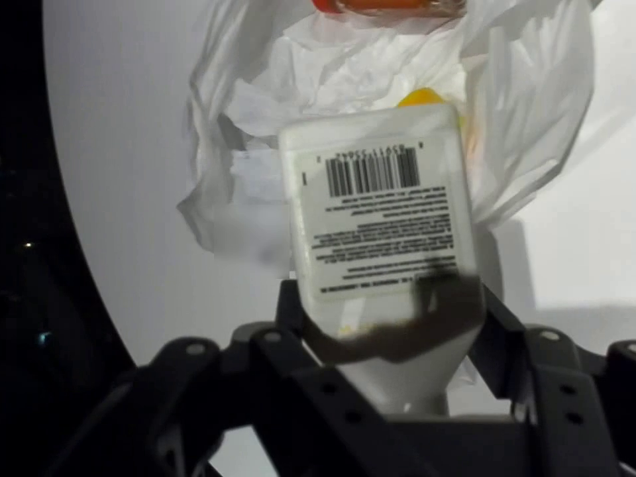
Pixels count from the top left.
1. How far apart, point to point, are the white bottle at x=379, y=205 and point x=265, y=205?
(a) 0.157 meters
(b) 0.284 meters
(b)
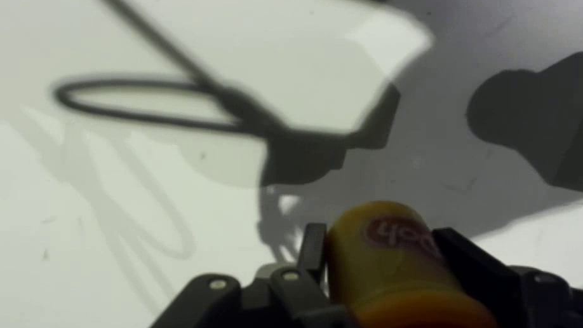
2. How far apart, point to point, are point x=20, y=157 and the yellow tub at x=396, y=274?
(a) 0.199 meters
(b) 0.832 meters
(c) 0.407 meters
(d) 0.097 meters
(a)
